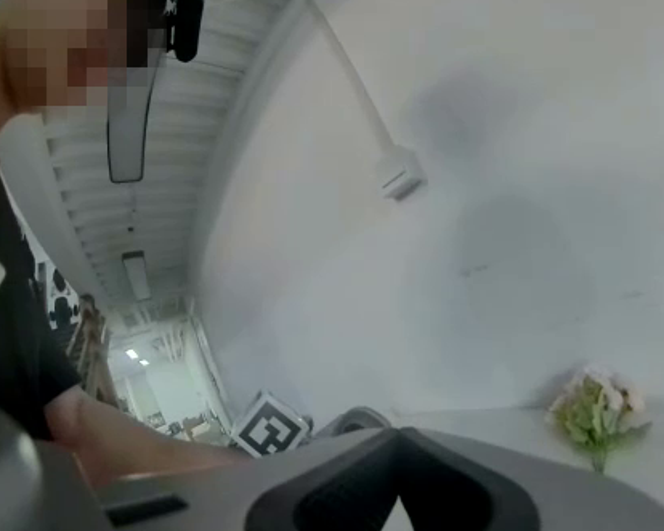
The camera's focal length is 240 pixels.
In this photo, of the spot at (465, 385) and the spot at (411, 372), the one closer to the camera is the spot at (465, 385).
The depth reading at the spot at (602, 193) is 24.0 centimeters.
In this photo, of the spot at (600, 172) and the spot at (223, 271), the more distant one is the spot at (223, 271).
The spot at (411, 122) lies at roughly 52.0 centimeters from the camera.
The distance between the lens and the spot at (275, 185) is 104.0 centimeters.
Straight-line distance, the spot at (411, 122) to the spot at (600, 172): 40.7 centimeters.
